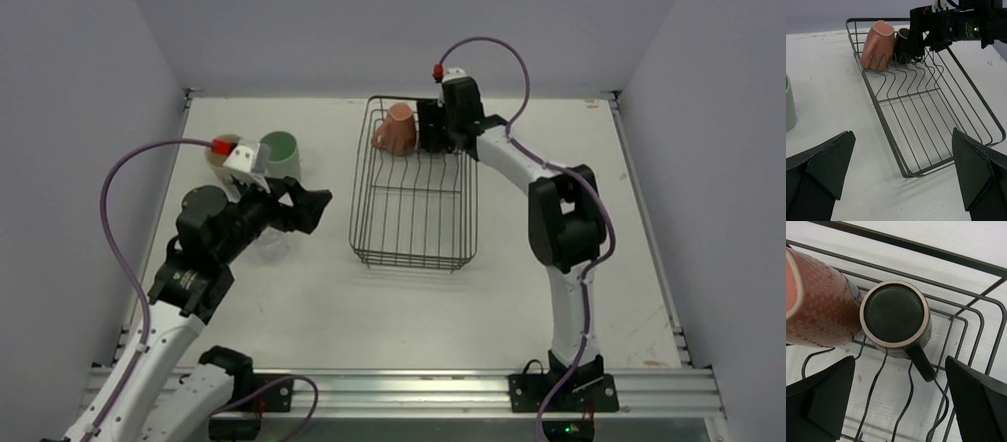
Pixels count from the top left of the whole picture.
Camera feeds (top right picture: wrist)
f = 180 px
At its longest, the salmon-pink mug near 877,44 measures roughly 12.4 cm.
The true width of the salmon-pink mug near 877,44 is 7.2 cm.
